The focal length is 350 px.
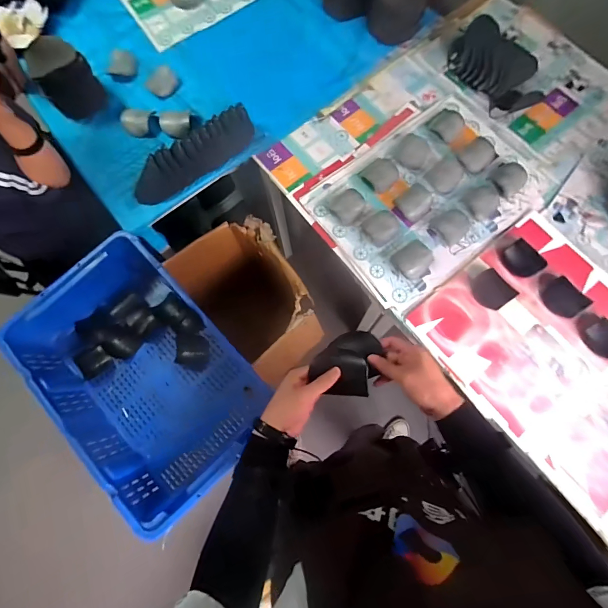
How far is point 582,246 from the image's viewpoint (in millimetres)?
918

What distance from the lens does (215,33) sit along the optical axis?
117.2 centimetres

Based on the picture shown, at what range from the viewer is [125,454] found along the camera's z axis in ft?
3.109

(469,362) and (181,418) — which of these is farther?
(181,418)

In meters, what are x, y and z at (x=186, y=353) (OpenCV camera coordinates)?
(-0.346, 0.145, 1.036)

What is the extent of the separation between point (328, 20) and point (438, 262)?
873 mm

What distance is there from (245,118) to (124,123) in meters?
0.362

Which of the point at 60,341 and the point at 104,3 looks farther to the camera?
the point at 104,3

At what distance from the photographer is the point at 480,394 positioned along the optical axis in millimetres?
823

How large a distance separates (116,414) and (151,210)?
594 mm

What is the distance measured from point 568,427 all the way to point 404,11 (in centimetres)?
125.0

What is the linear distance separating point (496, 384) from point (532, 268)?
0.314 metres

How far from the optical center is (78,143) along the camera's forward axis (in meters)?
1.099

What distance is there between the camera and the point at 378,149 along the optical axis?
1.012m

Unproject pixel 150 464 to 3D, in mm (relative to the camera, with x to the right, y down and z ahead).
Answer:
(-425, 444, 972)

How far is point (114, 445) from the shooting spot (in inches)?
37.17

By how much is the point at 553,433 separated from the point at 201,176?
1113mm

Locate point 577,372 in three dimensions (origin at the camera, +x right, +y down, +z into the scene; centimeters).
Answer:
(65.7, 16.5, 84.5)

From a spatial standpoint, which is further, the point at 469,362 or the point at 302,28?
the point at 302,28

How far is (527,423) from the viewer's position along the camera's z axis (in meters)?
0.801

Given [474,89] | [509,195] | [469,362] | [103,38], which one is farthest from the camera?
[103,38]

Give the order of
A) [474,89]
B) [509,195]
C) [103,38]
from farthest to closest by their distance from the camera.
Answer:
1. [103,38]
2. [474,89]
3. [509,195]

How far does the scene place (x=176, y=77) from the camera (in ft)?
3.686
